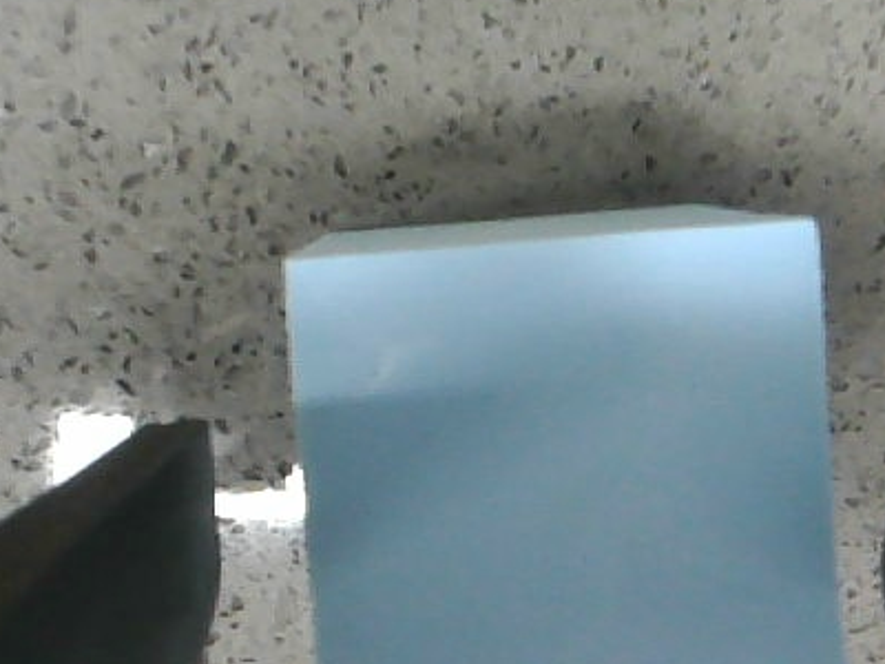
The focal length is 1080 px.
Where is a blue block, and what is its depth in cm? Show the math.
Pixel: (563, 412)
Edges: (309, 514), (827, 469)
Size in pixels = √((827 - 309)² + (514 - 469)²) = 520 px
Real size ≈ 5.9 cm
Distance = focal length × real size / size in pixels = 1080 × 5.9 / 520 = 12.3 cm
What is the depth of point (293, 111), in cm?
17.6
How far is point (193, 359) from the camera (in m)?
0.176
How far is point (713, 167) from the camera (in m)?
0.185
